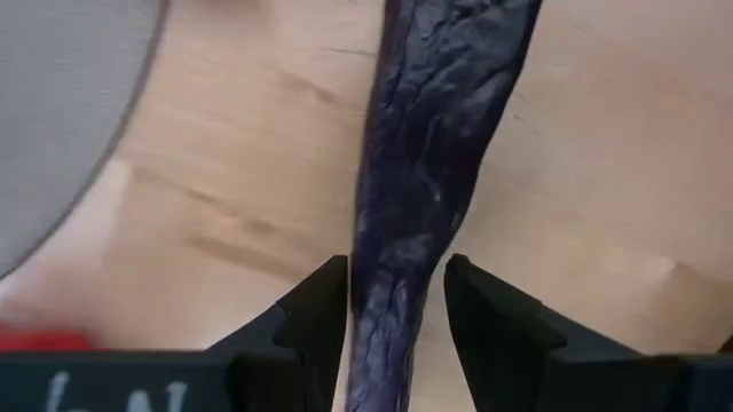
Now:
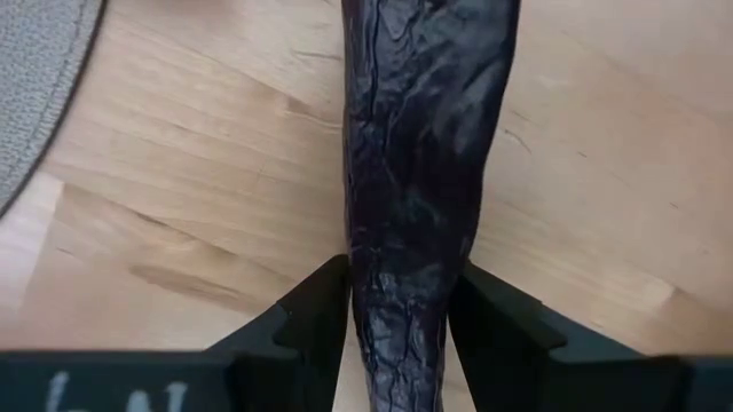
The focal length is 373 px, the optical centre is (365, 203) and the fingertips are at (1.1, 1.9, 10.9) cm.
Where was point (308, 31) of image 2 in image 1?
[336, 29]
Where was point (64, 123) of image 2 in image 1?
[132, 114]
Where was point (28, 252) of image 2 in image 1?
[103, 225]
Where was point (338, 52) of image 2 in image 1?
[365, 47]
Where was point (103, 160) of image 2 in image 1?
[165, 146]
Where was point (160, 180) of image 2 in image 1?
[211, 163]
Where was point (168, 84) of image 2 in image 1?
[216, 79]
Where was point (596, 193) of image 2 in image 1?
[596, 173]
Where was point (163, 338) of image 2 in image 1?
[212, 303]
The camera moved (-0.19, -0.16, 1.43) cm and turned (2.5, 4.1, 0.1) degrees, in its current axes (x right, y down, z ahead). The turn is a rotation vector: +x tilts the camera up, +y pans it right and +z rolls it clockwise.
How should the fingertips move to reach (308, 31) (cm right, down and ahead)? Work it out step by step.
Same point in image 1: (336, 29)
Lens distortion: small
With the camera's turn undone = (336, 29) rotated by (-2.5, -4.1, -0.1) degrees = (309, 47)
Disparity in y = 47 - 31 = 16 px
Pixels from centre = 47 - 203 = -156 px
Depth = (focal length * move down - pixels from centre * move ahead) / disparity = (373 * (-0.16) - (-156) * 1.43) / 16 = (-59.68 - (-223.08)) / 16 = 163.4 / 16 = 10.2 cm
Right of the camera = (x - centre x) * depth / focal length = (308 - 365) * 10.2 / 373 = -1.6 cm
Down from the camera = (y - centre y) * depth / focal length = (31 - 203) * 10.2 / 373 = -4.7 cm
Offset = (right, down, depth) - fingertips = (-1.6, -4.7, 10.2) - (1.1, 1.9, 10.9) = (-2.7, -6.6, -0.7) cm
Between the fingers? no
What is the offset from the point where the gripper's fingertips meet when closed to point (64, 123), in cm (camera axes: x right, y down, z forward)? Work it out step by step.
Same point in image 1: (132, 114)
Lens distortion: small
With the camera's turn undone = (132, 114) rotated by (-2.5, -4.1, -0.1) degrees = (95, 128)
Disparity in x = 95 - 64 = 31 px
Pixels from centre = 95 - 365 = -270 px
Depth = (focal length * move right - pixels from centre * move ahead) / disparity = (373 * (-0.19) - (-270) * 1.43) / 31 = (-70.87 - (-386.1)) / 31 = 315.23 / 31 = 10.2 cm
Right of the camera = (x - centre x) * depth / focal length = (64 - 365) * 10.2 / 373 = -8.2 cm
Down from the camera = (y - centre y) * depth / focal length = (123 - 203) * 10.2 / 373 = -2.2 cm
Offset = (right, down, depth) - fingertips = (-8.2, -2.2, 10.2) - (1.1, 1.9, 10.9) = (-9.3, -4.1, -0.7) cm
Between the fingers? no
